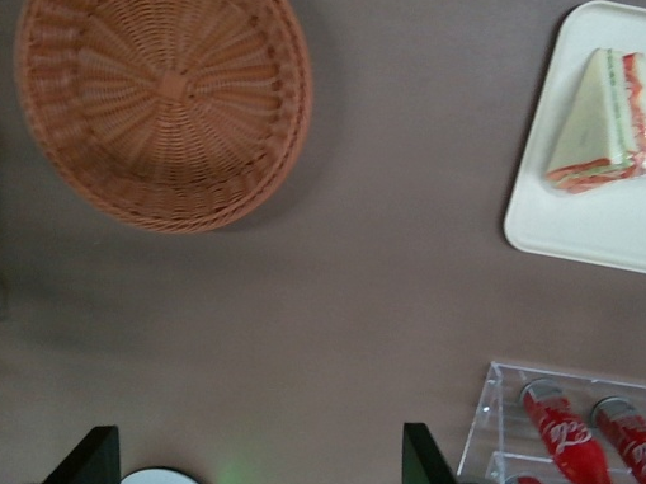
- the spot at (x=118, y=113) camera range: 21 inches
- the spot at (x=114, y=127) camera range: 21 inches
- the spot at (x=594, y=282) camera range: 22 inches
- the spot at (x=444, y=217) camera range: 22 inches
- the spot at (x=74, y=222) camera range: 23 inches
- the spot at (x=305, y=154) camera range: 21 inches
